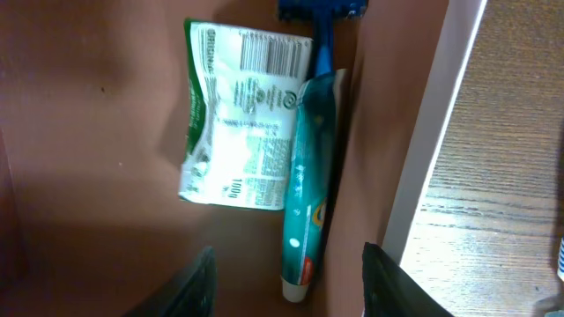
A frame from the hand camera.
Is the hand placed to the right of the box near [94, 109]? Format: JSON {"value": true}
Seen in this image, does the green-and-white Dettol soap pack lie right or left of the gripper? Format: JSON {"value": "left"}
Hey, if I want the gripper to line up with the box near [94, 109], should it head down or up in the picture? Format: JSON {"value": "up"}
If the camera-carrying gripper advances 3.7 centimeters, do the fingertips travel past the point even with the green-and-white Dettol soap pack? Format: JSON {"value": false}
